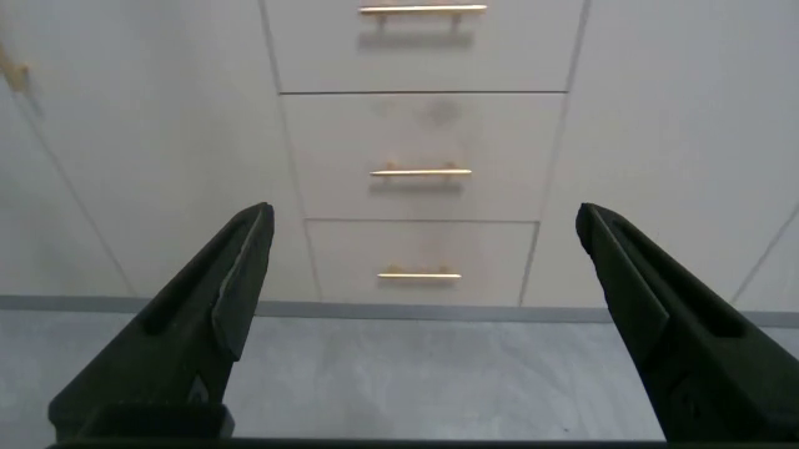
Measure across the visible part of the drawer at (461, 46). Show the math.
Real size ≈ 39.9 cm
Endpoints: (272, 46), (573, 46)
Apparent size = 573 - 272 = 301 px
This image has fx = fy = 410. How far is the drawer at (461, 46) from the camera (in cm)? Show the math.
Distance from the camera = focal length × real size / apparent size = 410 × 39.9 / 301 = 54.3 cm
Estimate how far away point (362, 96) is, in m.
0.58
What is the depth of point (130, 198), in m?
0.73
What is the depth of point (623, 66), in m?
0.55
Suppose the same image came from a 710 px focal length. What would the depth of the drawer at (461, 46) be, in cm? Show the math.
Distance from the camera = focal length × real size / apparent size = 710 × 39.9 / 301 = 94.1 cm
